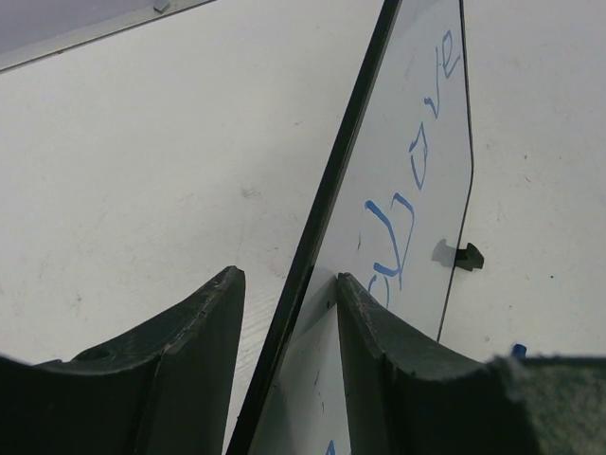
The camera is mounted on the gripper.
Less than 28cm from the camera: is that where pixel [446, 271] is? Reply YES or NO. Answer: NO
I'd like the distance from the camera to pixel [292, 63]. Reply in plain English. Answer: Estimated at 49.9cm.
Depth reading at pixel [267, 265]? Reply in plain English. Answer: 41.3cm.
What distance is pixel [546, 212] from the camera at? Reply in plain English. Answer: It's roughly 45.5cm from the lens.
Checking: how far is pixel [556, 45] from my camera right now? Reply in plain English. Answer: About 53.9cm from the camera.
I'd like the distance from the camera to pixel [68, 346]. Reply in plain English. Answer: Around 37.5cm.
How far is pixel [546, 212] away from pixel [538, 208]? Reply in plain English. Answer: Just about 1.0cm.
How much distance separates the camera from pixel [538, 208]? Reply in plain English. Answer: Roughly 45.6cm.
